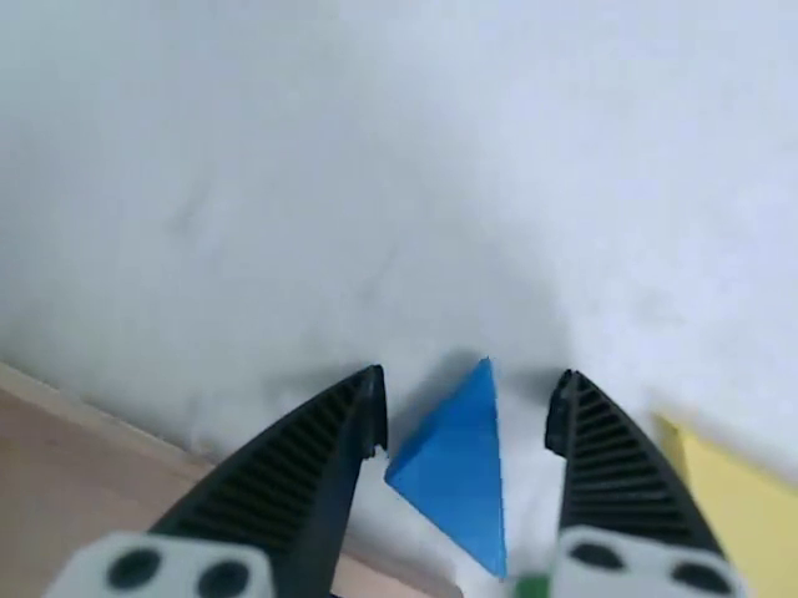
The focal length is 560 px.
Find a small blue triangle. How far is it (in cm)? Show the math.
Pixel: (444, 470)
Endpoints: (385, 475), (500, 467)
Span in the image = √((500 - 385)² + (475 - 467)²) = 115 px
Real span ≈ 2.4 cm
Distance from the camera = focal length × real span / span in the image = 560 × 2.4 / 115 = 11.7 cm
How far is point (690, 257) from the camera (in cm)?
11.8
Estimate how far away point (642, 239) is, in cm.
11.7
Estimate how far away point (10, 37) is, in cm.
10.4
